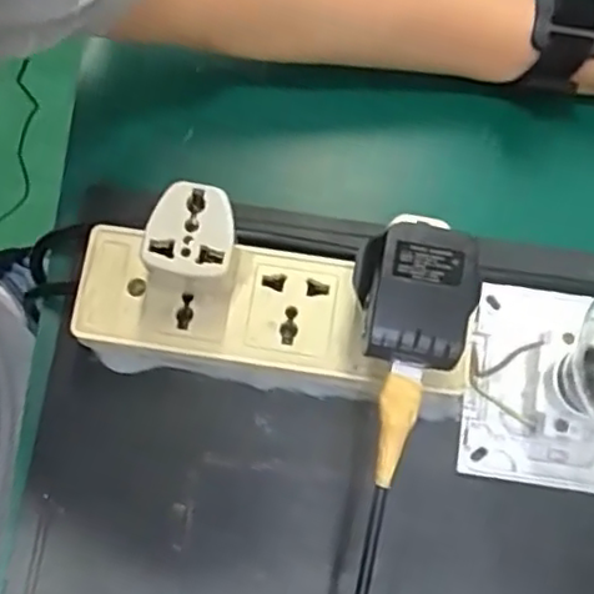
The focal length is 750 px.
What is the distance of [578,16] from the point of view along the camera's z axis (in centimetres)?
33.6

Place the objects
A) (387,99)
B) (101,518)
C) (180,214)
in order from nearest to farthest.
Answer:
1. (180,214)
2. (101,518)
3. (387,99)

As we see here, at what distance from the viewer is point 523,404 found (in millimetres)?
342

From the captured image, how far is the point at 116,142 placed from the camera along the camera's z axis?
1.214ft

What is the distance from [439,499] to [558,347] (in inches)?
3.32

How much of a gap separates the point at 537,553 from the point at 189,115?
0.864 feet

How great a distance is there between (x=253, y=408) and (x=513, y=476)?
0.390 ft

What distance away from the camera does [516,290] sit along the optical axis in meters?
0.353

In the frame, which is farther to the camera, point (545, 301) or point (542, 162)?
point (542, 162)

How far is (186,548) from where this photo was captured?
1.069 feet

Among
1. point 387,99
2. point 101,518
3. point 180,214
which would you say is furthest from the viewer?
point 387,99

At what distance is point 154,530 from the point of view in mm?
328

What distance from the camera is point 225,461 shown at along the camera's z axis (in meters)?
0.335

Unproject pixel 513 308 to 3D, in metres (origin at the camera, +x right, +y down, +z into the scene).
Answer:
(0.100, 0.006, 0.351)

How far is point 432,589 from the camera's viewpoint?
32.5 cm

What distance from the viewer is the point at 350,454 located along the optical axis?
1.106 ft

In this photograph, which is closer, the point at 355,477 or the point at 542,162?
the point at 355,477

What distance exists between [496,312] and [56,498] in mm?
217

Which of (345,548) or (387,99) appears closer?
(345,548)

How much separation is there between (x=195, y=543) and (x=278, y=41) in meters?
0.223

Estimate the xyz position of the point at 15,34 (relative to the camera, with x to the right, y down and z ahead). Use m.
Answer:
(-0.105, -0.098, 0.282)

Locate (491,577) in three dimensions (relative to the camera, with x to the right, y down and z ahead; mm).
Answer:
(85, 122, 327)

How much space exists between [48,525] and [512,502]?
0.677ft
